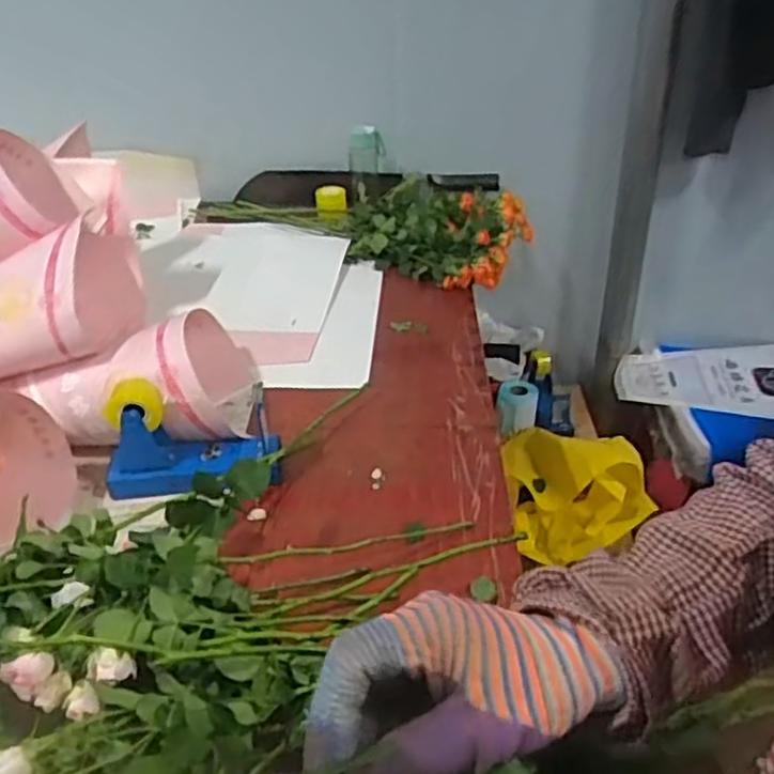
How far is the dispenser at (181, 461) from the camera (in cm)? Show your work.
Opposite edges: (117, 445), (281, 445)
True size ≈ 19.4 cm
Size in pixels = 281 - 117 = 164 px
Focal length ≈ 750 px
Distance from the camera = focal length × true size / size in pixels = 750 × 19.4 / 164 = 88.7 cm
